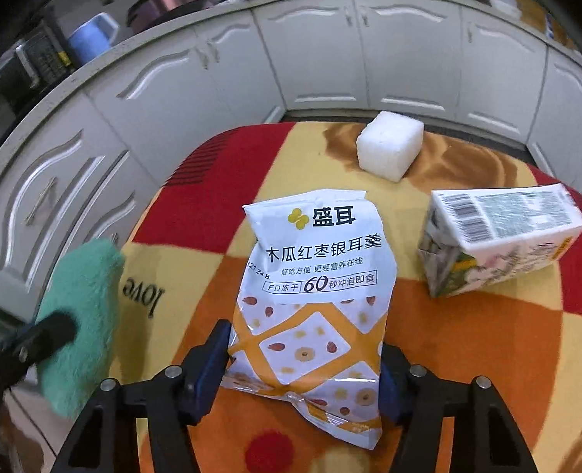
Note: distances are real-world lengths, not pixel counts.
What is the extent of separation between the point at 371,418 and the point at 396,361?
0.026m

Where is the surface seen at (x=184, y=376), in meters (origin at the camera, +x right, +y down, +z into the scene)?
(-0.038, 0.048, 0.066)

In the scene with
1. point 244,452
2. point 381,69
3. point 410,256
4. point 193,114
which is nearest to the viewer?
point 244,452

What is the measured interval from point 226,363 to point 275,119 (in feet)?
3.994

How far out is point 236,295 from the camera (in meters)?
0.146

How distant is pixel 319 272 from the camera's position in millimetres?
113

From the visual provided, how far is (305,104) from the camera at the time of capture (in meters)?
1.149

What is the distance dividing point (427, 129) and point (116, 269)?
129.0cm

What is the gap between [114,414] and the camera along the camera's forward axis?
41 mm

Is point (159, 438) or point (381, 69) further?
point (381, 69)

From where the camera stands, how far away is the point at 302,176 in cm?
19.1

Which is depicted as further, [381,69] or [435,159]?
[381,69]

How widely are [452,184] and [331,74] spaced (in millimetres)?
1106

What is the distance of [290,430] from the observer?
0.091 meters

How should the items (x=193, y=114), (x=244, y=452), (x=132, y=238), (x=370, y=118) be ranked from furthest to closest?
(x=370, y=118) > (x=193, y=114) > (x=132, y=238) > (x=244, y=452)

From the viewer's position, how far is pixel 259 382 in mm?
84

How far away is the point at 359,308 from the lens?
9.2cm

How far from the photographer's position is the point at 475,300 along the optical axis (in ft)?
0.332

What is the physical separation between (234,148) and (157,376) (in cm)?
23.4

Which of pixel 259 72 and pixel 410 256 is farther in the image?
pixel 259 72

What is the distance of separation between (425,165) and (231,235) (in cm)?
16.4

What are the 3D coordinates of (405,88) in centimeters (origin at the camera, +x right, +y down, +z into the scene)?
(53.4, -72.1, 87.6)

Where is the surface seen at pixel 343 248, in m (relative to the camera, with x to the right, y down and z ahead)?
(0.026, 0.006, 0.116)
